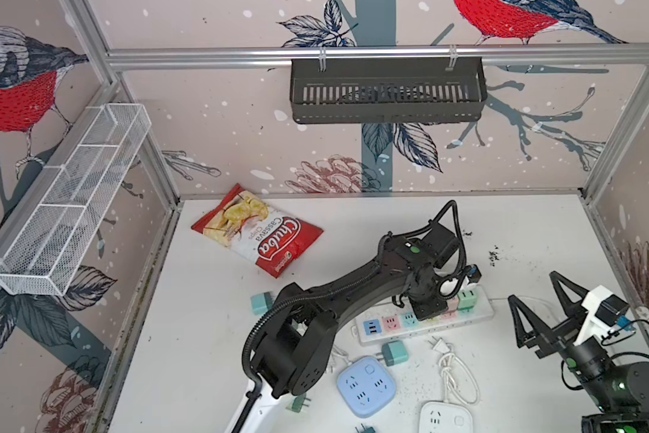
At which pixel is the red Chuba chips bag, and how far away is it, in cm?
(263, 233), 109.7 cm
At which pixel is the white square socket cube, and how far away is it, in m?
(447, 429), 0.810 m
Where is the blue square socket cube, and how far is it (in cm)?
(367, 386), 86.3 cm
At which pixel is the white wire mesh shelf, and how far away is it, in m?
(44, 261), 0.706 m
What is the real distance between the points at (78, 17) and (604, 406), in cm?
114.8
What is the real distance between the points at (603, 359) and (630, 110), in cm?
69.9
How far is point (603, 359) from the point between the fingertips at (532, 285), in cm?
14.3
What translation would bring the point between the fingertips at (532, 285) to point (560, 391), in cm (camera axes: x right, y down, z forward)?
4.5, 17.0, -0.2
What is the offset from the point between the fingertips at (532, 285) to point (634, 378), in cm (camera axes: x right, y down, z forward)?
7.3, 10.2, -14.7
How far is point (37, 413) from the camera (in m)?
0.775
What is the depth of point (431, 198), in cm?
126.2
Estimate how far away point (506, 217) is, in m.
1.189
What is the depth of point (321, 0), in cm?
88.9
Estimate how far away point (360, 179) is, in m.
1.241
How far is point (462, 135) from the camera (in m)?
1.143
